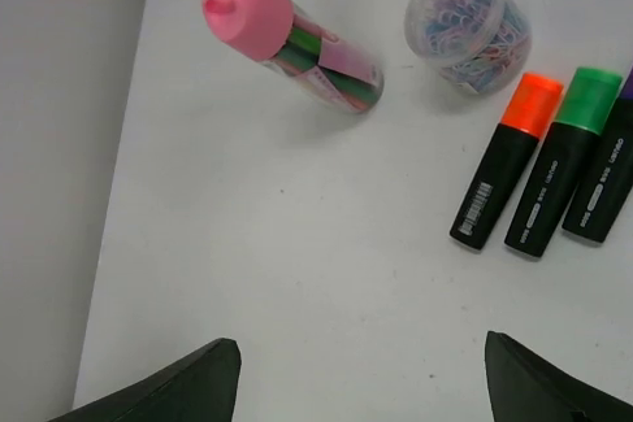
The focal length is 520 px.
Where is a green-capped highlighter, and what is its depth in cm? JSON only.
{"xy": [577, 126], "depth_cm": 26.9}
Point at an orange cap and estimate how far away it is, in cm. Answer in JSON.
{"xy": [534, 101], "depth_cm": 28.5}
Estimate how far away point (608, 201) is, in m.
0.261
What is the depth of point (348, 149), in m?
0.381
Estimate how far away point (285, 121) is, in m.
0.425
